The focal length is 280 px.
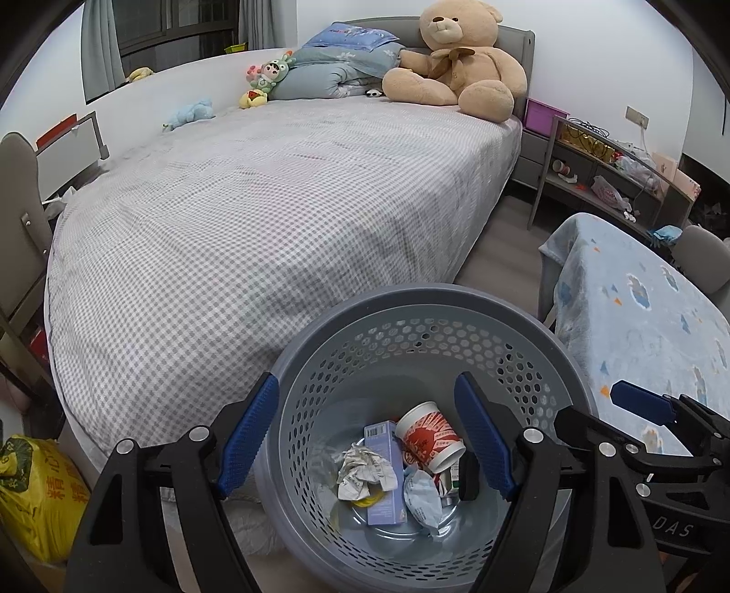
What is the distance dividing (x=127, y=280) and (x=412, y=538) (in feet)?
1.451

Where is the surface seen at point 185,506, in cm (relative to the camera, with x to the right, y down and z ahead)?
(-4.3, 4.6, 4.3)

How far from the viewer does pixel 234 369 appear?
185mm

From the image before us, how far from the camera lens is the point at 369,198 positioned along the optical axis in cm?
29.0

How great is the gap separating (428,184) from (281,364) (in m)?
0.315

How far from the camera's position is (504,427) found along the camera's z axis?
0.075 meters

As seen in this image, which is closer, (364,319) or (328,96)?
(364,319)

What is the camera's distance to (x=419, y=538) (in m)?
0.280

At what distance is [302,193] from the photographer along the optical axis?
27.5 centimetres

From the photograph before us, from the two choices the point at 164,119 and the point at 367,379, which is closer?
the point at 367,379

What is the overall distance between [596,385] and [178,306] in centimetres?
37.5

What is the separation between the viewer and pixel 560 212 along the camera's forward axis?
1.320 metres

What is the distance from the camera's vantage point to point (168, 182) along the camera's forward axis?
34.5cm

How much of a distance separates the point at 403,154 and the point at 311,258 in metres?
0.272

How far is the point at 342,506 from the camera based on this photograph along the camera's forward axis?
29.9 cm

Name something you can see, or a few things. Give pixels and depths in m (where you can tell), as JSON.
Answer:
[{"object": "crushed light blue wrapper", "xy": [422, 495], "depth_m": 0.297}, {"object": "grey checked cover", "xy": [256, 219], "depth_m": 0.246}, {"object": "flat pale lilac carton", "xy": [388, 508], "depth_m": 0.293}, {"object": "red-and-white paper cup", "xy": [431, 436], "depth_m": 0.316}, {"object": "round grey perforated plastic basket", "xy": [424, 315], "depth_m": 0.269}, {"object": "large tan teddy bear", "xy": [456, 59]}]

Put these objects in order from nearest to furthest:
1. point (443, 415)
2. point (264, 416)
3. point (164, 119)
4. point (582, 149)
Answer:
point (264, 416)
point (443, 415)
point (164, 119)
point (582, 149)

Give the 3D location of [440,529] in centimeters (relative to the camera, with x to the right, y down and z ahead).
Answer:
(10.2, 30.4, 29.3)
